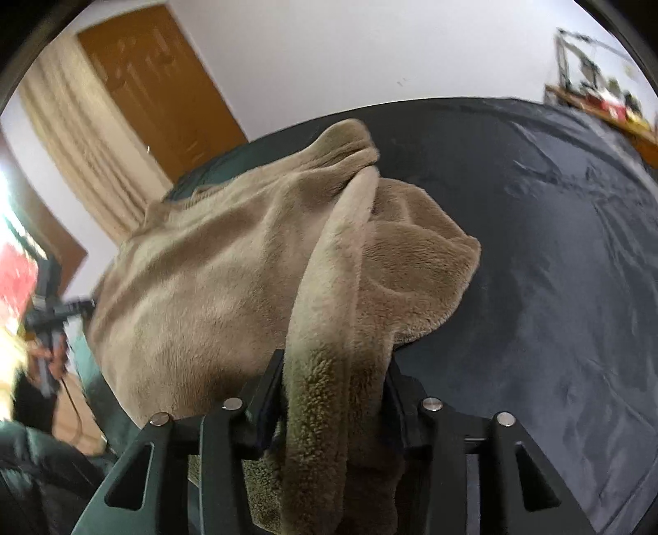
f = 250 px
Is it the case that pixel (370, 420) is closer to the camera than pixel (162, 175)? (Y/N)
Y

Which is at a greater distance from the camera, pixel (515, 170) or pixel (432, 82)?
pixel (432, 82)

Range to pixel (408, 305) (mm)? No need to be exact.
125

